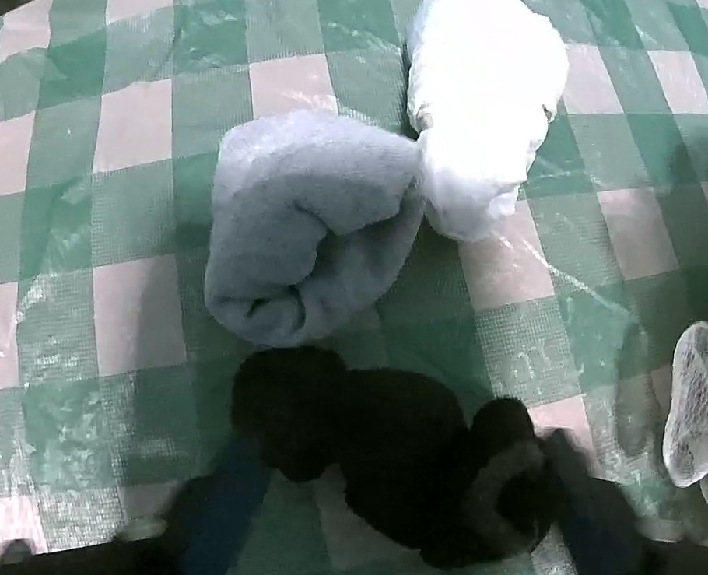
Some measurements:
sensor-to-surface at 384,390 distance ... 11.5 cm
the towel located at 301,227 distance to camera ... 10.1 cm
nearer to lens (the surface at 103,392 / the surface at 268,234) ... The surface at 268,234
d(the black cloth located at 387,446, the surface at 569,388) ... 6.9 cm
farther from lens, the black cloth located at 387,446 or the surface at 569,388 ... The surface at 569,388
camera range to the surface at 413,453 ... 10.8 cm
